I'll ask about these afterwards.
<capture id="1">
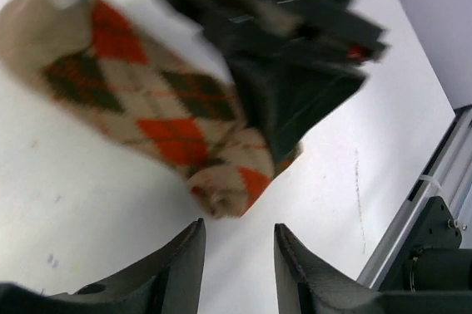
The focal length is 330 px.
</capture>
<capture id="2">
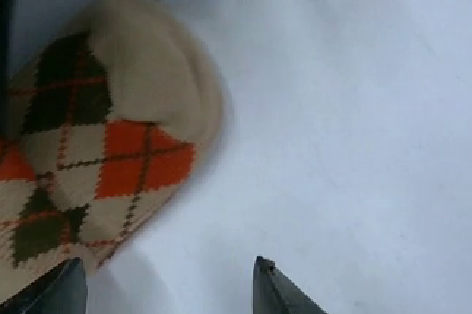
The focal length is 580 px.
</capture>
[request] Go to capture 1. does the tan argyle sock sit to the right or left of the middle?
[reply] left
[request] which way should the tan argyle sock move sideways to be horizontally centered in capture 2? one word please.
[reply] right
